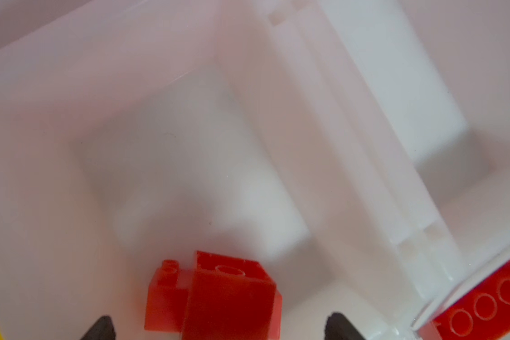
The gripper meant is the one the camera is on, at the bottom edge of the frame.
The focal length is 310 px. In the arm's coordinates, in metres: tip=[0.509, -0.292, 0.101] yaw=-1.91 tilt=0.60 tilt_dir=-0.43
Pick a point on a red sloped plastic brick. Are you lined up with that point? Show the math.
Red sloped plastic brick: pixel (221, 321)
Going straight down, the gripper lands at: (209, 314)
Offset right in the image ≈ 0.004 m
Offset up in the image ≈ -0.003 m
Image right, in the arm's axes = (cos(yaw), sin(yaw)) = (cos(-1.91), sin(-1.91)) = (-0.333, -0.943)
Image up, in the arm's axes = (-sin(yaw), cos(yaw)) = (0.943, -0.333)
Move = offset right · image right + offset up · image up = 0.004 · (-0.333, -0.943) + (-0.003) · (0.943, -0.333) = (-0.004, -0.003) m
New position = tip + move = (0.509, -0.292) + (-0.004, -0.003) = (0.505, -0.295) m
Distance to move = √((-0.004)² + (-0.003)²) = 0.005 m
Lined up (within 0.02 m)? 0.005 < 0.02, so yes
